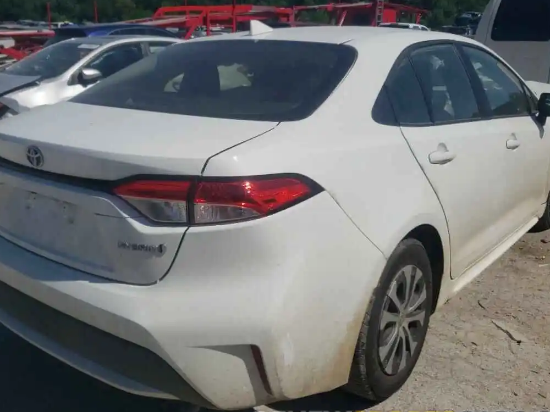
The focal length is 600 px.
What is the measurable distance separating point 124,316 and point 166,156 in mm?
549

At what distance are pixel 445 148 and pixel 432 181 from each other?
0.25 metres

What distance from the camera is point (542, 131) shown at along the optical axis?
13.4 ft

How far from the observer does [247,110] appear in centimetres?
242

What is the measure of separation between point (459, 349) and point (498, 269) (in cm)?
123

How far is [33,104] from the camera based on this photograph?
6.47 metres

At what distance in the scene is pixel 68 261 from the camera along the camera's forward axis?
7.19ft

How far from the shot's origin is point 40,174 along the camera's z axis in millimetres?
2259

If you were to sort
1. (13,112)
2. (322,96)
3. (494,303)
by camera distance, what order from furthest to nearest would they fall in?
(13,112), (494,303), (322,96)

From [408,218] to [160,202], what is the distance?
1.08 m

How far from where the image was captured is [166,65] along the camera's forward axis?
3098 millimetres

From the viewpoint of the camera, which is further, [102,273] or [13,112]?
[13,112]

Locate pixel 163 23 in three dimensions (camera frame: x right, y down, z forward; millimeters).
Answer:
(-2477, -4054, 13167)

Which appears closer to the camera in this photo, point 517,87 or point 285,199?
point 285,199

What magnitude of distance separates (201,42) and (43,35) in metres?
11.8

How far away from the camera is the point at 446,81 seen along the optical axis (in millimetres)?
3200

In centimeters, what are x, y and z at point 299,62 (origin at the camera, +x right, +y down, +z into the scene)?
(11, -66, 273)

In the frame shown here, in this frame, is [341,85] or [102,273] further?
[341,85]

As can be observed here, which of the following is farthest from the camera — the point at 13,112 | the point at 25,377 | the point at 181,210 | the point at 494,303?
the point at 13,112

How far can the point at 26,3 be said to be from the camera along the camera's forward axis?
246ft

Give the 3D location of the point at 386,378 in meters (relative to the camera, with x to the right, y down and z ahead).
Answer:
(0.48, 0.75, 2.62)

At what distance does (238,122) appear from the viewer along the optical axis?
7.45 ft

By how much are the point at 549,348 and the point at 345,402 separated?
124cm
